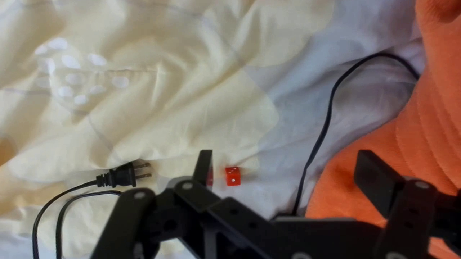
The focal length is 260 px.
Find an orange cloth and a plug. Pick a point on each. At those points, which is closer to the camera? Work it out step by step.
Orange cloth: at (415, 142), depth ≈ 23.3 cm
Plug: at (120, 176), depth ≈ 26.7 cm
Depths: 23.3 < 26.7
Closer: orange cloth
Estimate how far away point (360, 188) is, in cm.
15.2
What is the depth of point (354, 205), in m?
0.272
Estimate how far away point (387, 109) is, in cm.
26.3
